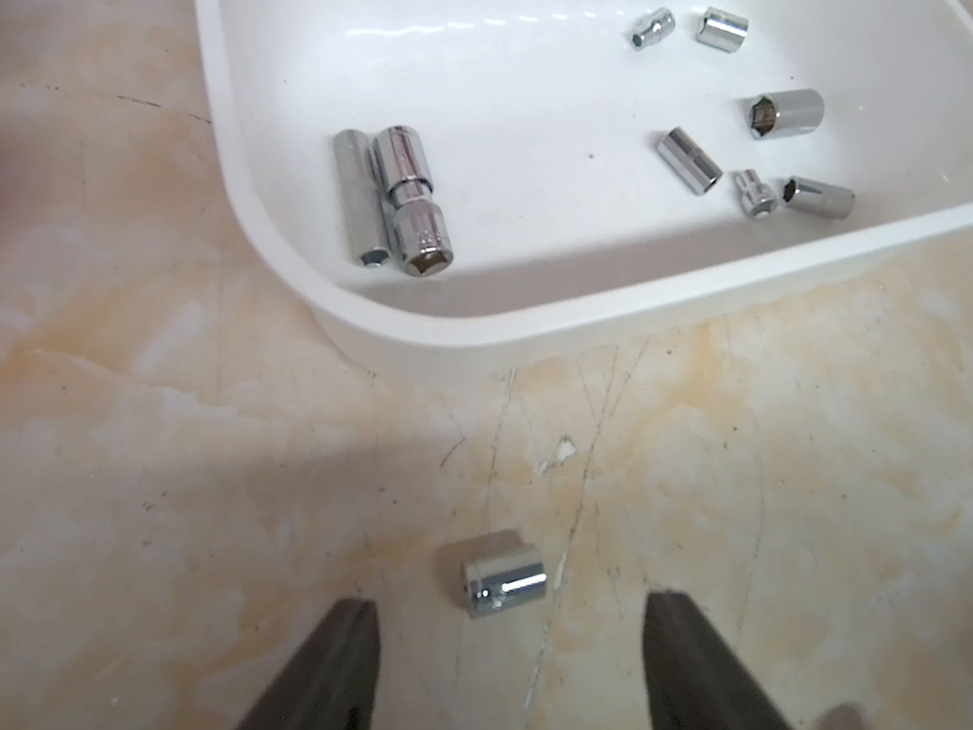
For the fingertips to be even with the small stepped chrome socket at column 401, row 160, the arm must advance 12.7 cm.
The in-plane displacement between the gripper axis and the small stepped chrome socket at column 401, row 160 amounts to 3.5 cm left and 4.1 cm up.
The distance from the fingertips to the short socket at column 785, row 113 is 22.0 cm.
